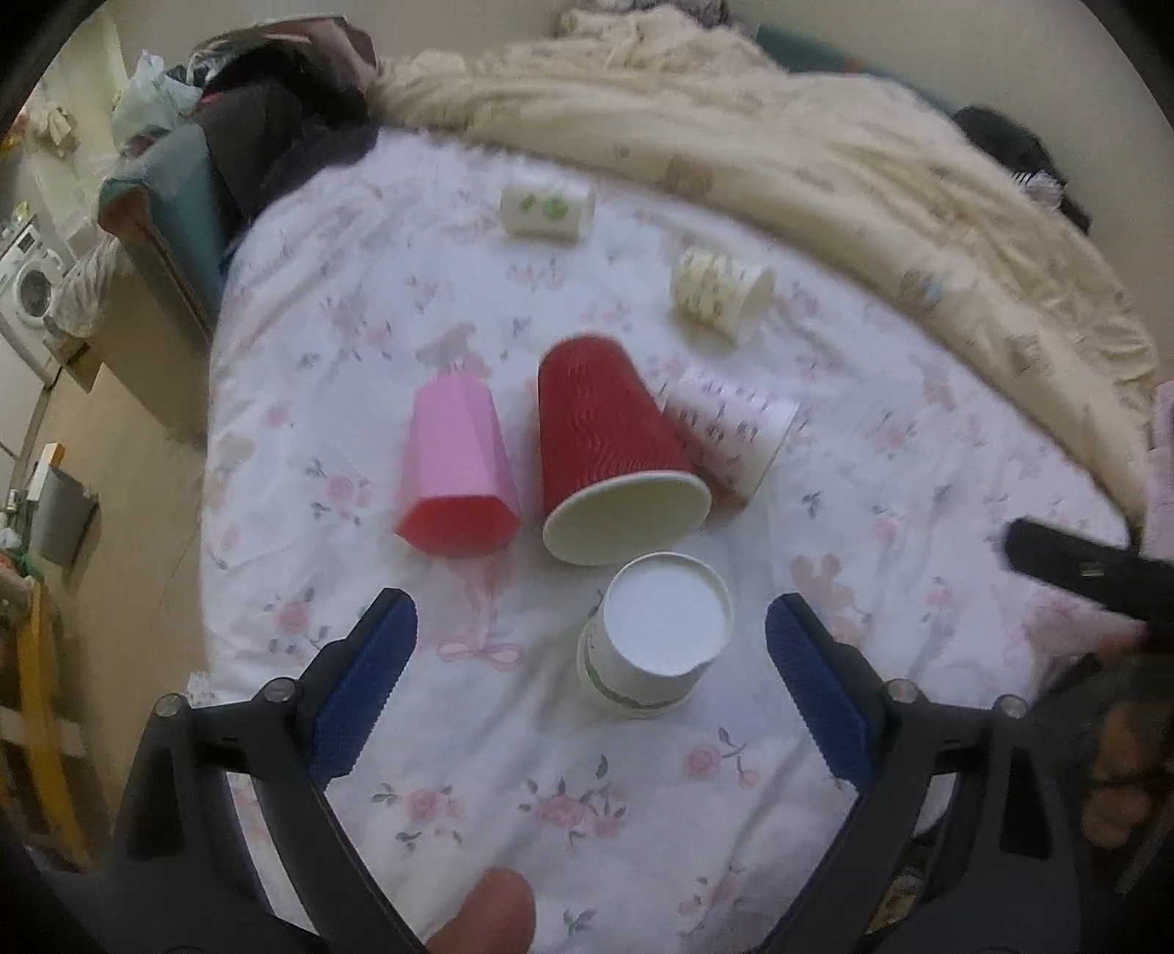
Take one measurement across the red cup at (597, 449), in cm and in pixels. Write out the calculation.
Actual size ~ 7.1 cm
Edge pixels: (541, 452), (682, 446)
Size in the image = sqrt((682 - 541)**2 + (452 - 446)**2) = 141 px
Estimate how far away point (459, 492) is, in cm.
20.8
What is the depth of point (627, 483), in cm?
19.3
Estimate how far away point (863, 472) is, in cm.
29.4
